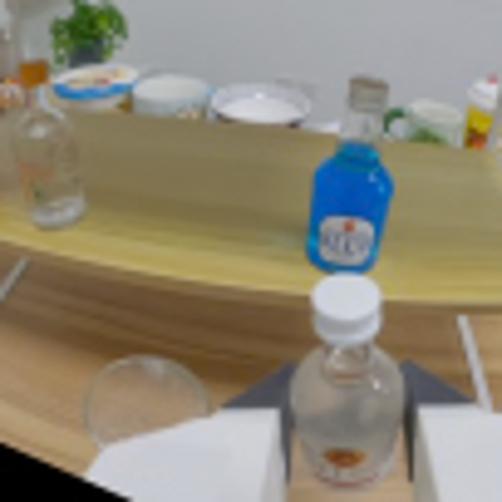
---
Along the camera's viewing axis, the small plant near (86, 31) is one hundred twenty-four centimetres out.
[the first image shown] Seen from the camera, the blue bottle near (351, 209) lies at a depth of nineteen centimetres.
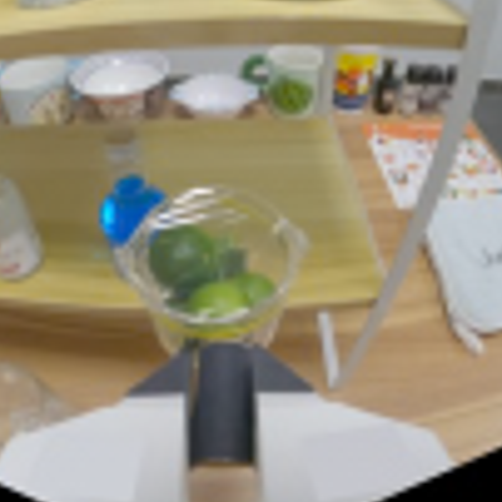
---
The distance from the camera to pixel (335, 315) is forty-three centimetres.
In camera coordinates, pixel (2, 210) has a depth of twenty-one centimetres.
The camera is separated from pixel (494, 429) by thirty-four centimetres.
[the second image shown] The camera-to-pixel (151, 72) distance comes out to sixty-one centimetres.
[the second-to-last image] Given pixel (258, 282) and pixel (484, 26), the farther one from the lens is pixel (484, 26).
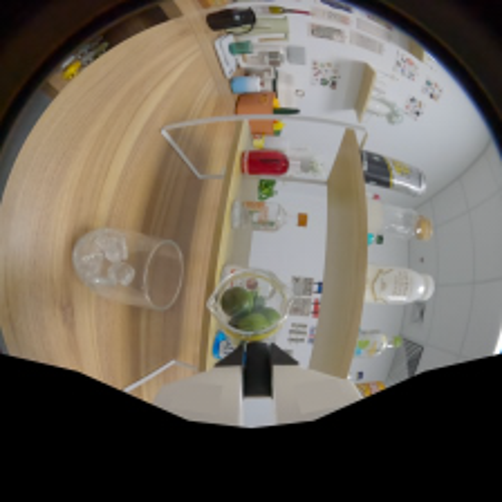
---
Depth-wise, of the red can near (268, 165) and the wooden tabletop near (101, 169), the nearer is the wooden tabletop.
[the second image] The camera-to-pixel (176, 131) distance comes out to thirty-six centimetres.
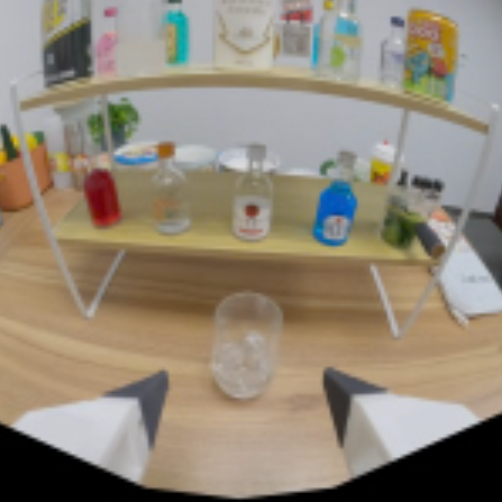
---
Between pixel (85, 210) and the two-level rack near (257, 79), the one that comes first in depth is the two-level rack near (257, 79).
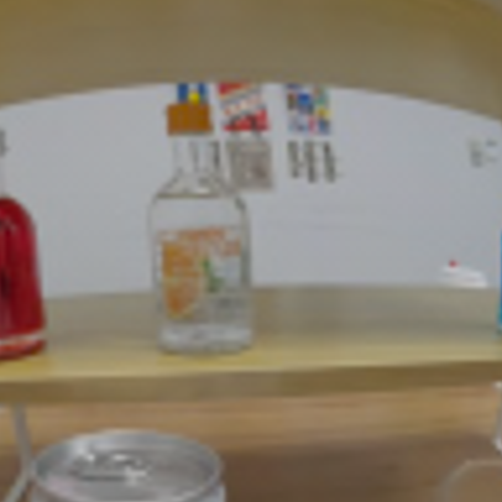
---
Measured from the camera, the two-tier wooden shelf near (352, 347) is eighteen centimetres away.
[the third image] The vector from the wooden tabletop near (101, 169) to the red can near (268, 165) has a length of twenty-three centimetres.
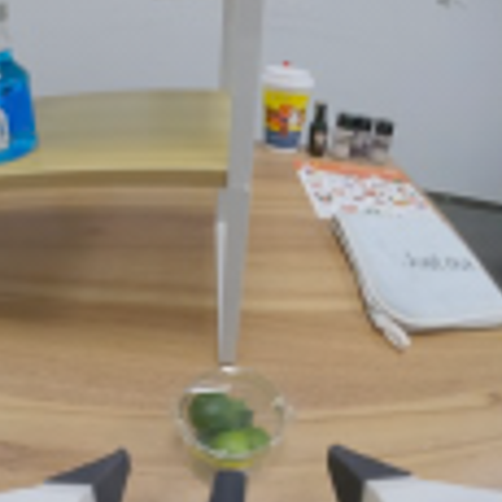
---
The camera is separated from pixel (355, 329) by thirty-three centimetres.
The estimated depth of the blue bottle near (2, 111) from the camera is seventeen centimetres.
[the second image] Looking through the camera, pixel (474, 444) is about thirty-three centimetres away.
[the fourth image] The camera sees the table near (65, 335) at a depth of thirty-seven centimetres.
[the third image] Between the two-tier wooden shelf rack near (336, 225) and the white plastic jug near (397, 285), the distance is fifteen centimetres.
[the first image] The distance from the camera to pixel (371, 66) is one hundred eighty-two centimetres.
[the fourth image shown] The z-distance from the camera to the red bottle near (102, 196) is twenty-nine centimetres.
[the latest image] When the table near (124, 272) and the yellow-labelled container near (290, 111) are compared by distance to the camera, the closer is the table.
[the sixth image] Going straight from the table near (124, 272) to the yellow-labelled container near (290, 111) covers thirty-nine centimetres.
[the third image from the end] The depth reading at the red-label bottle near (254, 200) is twenty-eight centimetres.
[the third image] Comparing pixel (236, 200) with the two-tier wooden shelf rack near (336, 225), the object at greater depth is the two-tier wooden shelf rack near (336, 225).
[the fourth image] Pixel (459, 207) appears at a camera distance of two hundred twenty-five centimetres.
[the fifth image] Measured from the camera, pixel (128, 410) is forty-nine centimetres away.
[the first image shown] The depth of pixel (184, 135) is thirty-five centimetres.
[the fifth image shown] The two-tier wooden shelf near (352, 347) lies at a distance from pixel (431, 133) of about two hundred twenty-six centimetres.
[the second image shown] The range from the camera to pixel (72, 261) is twenty-seven centimetres.
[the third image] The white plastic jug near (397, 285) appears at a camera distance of twenty centimetres.
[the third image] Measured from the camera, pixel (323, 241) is two hundred one centimetres away.
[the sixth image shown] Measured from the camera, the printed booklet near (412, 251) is forty-one centimetres away.
